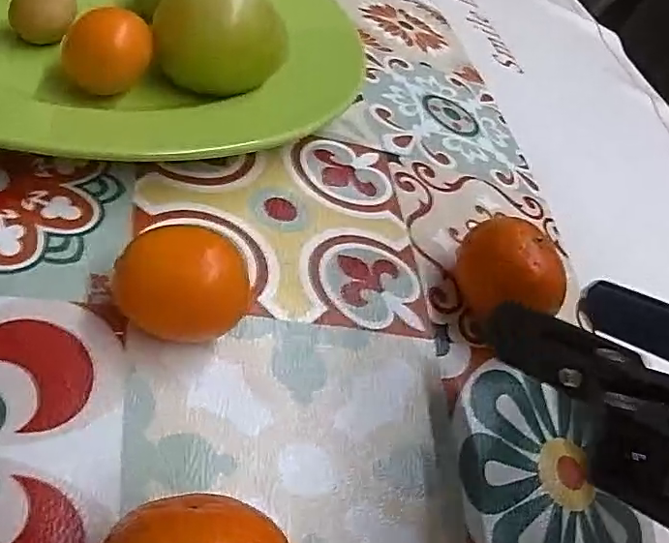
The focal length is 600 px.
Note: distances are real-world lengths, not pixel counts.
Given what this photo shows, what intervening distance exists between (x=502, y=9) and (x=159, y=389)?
1.494 feet

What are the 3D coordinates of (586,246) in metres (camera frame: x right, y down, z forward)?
(0.125, -0.018, 0.278)

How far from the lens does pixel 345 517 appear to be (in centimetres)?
14.6

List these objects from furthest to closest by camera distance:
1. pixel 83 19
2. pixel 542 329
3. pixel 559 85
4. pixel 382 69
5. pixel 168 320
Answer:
pixel 559 85 → pixel 382 69 → pixel 83 19 → pixel 542 329 → pixel 168 320

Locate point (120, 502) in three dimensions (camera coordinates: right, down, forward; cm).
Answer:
(-4.9, 5.4, 12.5)

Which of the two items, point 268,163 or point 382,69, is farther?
point 382,69

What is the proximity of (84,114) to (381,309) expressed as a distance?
0.12 meters

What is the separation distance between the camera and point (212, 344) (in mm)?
161

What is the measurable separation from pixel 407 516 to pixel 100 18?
0.19 m

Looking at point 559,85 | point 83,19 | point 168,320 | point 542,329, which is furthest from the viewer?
point 559,85

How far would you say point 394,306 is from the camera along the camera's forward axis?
19.7 centimetres

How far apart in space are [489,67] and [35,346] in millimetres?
322

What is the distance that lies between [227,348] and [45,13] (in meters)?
0.15

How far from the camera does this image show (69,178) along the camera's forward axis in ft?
0.58

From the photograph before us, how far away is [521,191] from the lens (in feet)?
0.91

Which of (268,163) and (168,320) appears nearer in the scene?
(168,320)

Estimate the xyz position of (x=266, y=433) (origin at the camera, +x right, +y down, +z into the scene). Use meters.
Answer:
(-0.017, 0.042, 0.151)

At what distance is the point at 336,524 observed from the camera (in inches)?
5.67

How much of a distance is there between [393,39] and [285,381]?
239 millimetres

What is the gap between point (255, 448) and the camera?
5.81 inches

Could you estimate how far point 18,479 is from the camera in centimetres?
11.8

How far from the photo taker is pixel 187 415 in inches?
5.72
